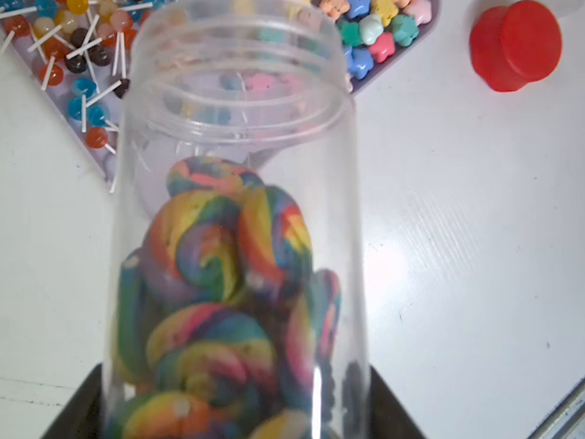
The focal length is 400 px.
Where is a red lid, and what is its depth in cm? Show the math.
Position in the image: (529, 28)
Edges: (530, 0), (530, 81)
Apparent size = 81 - 0 = 81 px
True size ~ 6.4 cm
Depth = focal length * true size / apparent size = 400 * 6.4 / 81 = 31.6 cm
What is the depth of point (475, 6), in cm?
35.6
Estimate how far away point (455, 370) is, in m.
0.34
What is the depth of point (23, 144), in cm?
27.1
